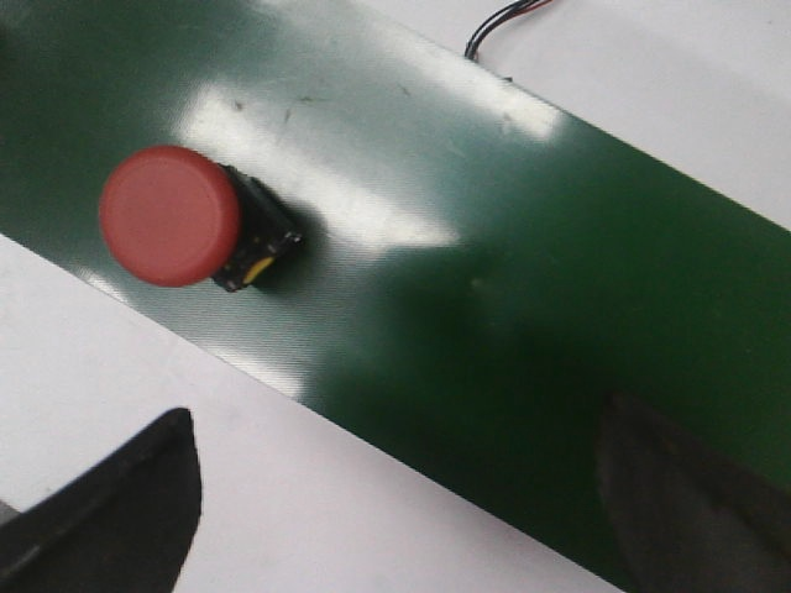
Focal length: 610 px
Q1. Measure the width of the red button at <168, 206> from the image. Report lengths in inches. Format: JSON
A1. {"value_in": 1.5}

Q2. How far is the red button at <168, 206> from me, looking through this camera? Report lengths in inches. Format: JSON
A2. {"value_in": 6.5}

